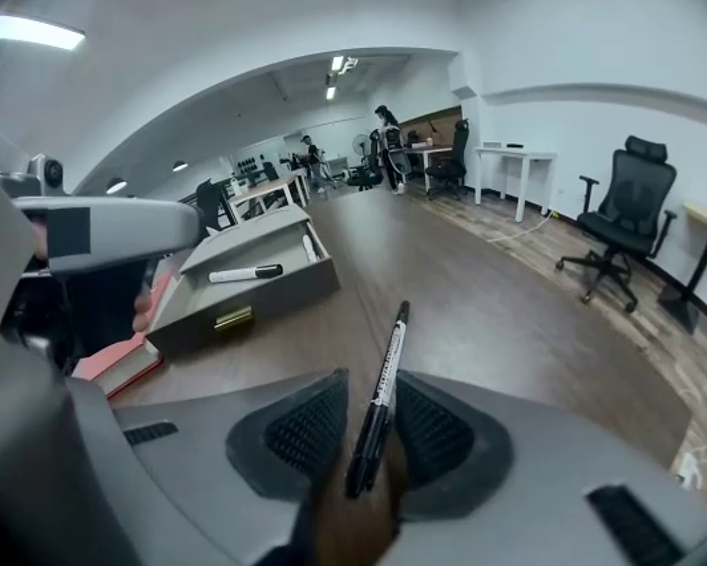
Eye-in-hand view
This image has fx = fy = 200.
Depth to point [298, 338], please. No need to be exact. The depth is 0.18 metres.
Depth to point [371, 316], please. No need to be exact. The depth is 0.18 metres.
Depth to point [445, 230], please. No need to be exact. The depth is 0.28 metres.
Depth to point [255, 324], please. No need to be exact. The depth is 0.21 metres.
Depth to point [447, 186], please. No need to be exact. The depth is 2.80 metres.
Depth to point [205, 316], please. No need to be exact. The depth is 0.18 metres.
